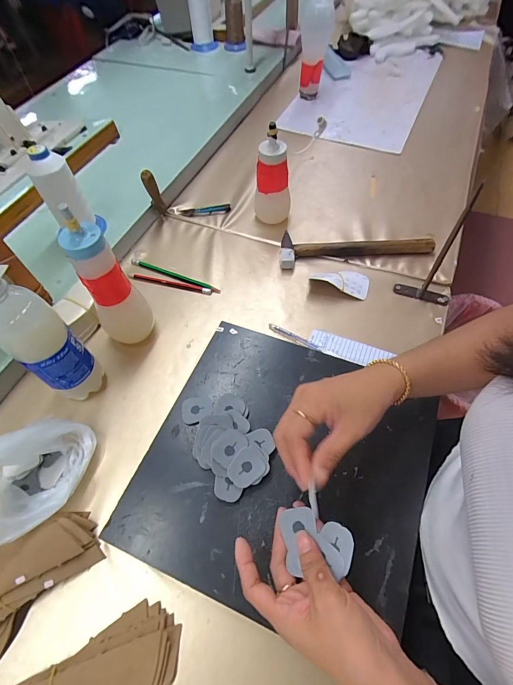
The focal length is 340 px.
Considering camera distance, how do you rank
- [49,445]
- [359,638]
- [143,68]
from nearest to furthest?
1. [359,638]
2. [49,445]
3. [143,68]

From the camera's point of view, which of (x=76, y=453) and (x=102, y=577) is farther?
(x=76, y=453)

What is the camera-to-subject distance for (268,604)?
0.852 feet

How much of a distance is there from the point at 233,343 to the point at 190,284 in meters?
0.152

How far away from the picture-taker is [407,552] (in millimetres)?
327

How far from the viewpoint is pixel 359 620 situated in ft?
0.754

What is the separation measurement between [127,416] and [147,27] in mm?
1209

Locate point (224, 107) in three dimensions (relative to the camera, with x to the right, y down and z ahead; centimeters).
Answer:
(-10.0, -71.9, 108.1)

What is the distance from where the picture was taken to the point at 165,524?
34.5cm

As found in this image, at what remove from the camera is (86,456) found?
0.388 m

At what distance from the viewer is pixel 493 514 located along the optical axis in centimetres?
21.0

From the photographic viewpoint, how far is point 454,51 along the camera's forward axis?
1.038 metres

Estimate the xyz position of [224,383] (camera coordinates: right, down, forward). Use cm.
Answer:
(-4.1, 5.4, 43.5)

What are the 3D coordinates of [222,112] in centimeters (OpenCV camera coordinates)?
(-10.7, -72.2, 110.6)

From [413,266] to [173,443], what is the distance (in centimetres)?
46.2

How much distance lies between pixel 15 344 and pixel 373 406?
1.151 ft

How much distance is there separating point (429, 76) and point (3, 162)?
3.571ft

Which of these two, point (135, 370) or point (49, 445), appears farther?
point (135, 370)

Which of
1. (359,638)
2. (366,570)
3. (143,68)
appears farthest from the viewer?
(143,68)

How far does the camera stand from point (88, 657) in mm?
291

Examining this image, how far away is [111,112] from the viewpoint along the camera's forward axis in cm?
112.1

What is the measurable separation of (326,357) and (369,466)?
0.484ft

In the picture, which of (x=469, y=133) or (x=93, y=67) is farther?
(x=93, y=67)
